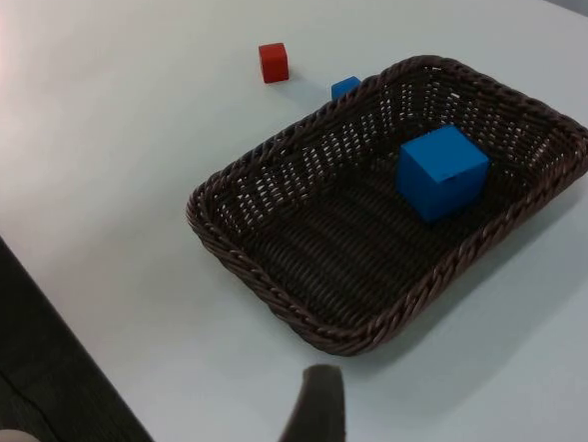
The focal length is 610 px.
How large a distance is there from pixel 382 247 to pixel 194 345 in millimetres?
171

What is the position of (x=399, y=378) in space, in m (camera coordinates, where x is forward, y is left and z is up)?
(0.429, -0.075, -0.112)

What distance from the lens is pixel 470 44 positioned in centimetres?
71.6

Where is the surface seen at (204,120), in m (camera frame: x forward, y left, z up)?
(0.648, 0.095, 0.106)

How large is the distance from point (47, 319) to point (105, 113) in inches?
35.82

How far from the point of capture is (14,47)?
0.771 m

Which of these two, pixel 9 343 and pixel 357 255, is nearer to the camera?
pixel 357 255

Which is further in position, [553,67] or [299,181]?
[553,67]

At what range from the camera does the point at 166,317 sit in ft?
1.565

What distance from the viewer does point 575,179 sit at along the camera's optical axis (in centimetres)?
47.1

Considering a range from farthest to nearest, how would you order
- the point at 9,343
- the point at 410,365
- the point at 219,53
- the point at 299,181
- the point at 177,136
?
the point at 9,343, the point at 219,53, the point at 177,136, the point at 299,181, the point at 410,365

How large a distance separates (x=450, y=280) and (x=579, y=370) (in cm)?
11.4

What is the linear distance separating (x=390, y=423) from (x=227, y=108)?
387 millimetres

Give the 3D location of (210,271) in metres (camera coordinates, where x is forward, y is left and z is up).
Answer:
(0.507, 0.070, -0.042)

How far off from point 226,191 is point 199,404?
16.3 centimetres

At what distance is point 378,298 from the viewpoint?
466 mm

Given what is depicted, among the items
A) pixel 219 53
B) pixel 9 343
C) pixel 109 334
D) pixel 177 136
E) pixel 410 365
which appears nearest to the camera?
pixel 410 365

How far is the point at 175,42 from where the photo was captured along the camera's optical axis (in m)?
0.758

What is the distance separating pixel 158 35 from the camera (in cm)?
77.1

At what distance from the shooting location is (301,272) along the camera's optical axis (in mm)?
488

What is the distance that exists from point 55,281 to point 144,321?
0.092m

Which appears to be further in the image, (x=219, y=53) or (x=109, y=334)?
(x=219, y=53)

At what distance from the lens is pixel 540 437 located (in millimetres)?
395
